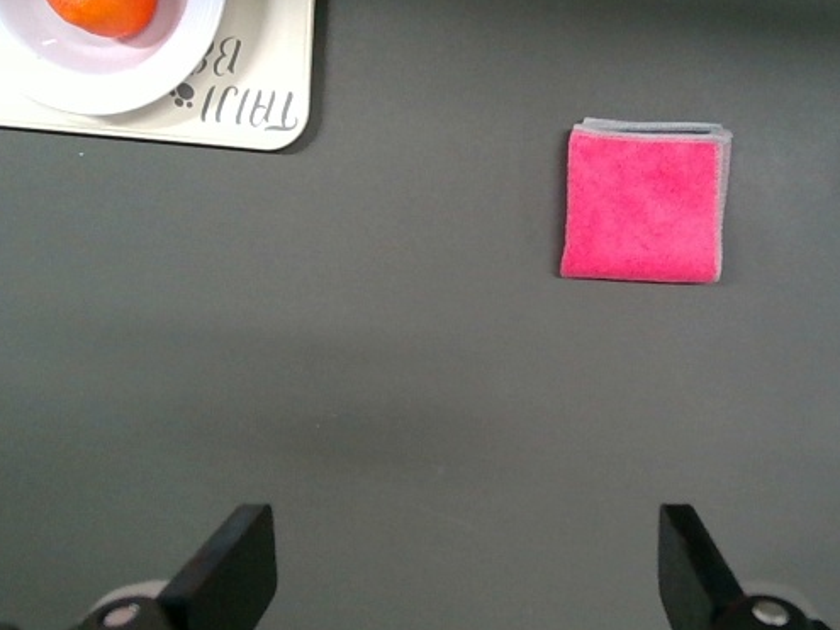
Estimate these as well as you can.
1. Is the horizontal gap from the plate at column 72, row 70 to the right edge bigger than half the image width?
yes
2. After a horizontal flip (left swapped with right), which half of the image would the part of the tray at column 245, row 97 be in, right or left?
right
